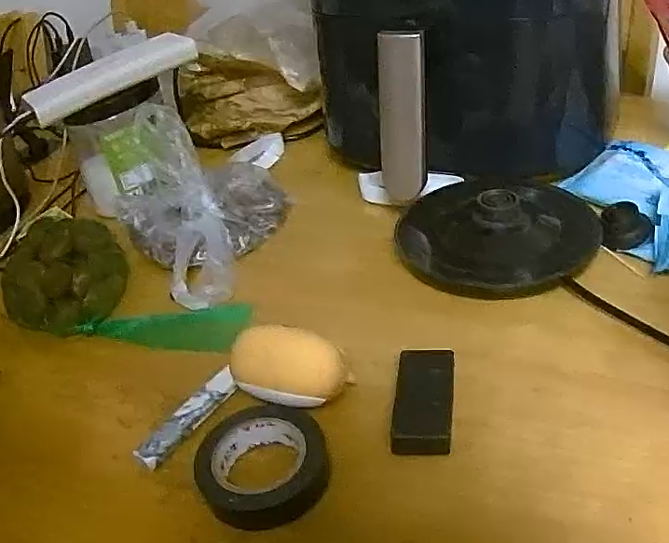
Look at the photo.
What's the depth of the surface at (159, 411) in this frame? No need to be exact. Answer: Somewhere near 41 centimetres.
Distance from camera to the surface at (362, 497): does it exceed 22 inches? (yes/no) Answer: no
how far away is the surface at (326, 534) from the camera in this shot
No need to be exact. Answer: Its depth is about 32 centimetres.
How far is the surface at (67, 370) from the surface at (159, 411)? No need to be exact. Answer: My estimate is 9 centimetres.
